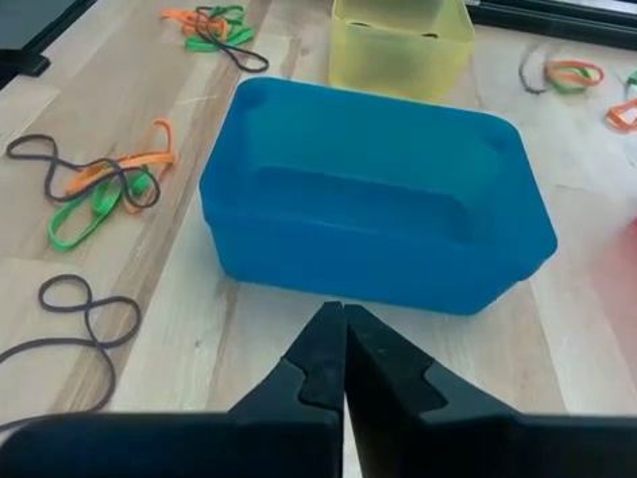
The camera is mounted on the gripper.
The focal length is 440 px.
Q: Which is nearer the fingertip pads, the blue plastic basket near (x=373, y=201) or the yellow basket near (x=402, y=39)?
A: The blue plastic basket
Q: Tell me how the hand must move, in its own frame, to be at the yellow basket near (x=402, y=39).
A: 0.071 m to the right / 0.088 m up / 0.306 m forward
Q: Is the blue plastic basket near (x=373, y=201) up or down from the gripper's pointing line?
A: Down
